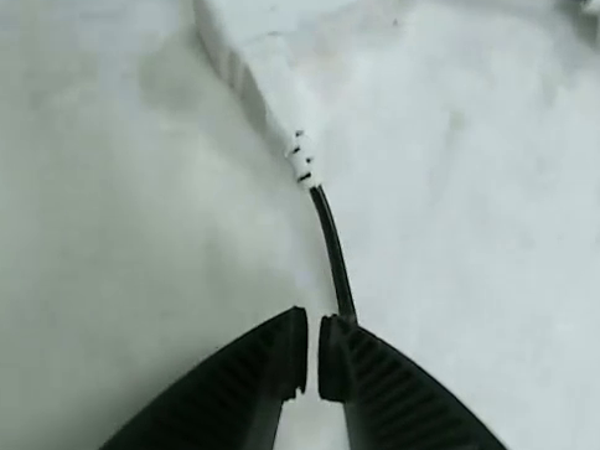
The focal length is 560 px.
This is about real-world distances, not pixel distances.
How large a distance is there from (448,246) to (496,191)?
0.073 feet

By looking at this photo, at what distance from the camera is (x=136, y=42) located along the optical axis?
0.542 feet

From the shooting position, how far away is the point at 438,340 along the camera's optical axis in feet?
0.491

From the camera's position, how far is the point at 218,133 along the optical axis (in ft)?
0.527

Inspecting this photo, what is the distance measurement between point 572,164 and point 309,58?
0.084m

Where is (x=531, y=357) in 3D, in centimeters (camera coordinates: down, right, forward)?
(3.6, 6.3, 15.0)

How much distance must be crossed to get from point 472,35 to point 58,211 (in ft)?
0.426

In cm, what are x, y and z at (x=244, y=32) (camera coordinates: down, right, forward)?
(-5.4, -1.5, 16.2)

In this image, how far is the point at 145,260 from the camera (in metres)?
0.151

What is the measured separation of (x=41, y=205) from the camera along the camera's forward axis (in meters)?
0.153

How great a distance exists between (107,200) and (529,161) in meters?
0.120

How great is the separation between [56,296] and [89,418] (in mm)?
32

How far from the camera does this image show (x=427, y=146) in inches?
6.41

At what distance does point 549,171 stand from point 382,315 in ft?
0.217

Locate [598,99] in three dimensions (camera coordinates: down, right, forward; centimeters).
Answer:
(-3.8, 9.1, 16.9)

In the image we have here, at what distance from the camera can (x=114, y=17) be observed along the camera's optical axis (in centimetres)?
16.7

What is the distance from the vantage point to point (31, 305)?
147 mm

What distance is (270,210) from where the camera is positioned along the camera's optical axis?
156 mm
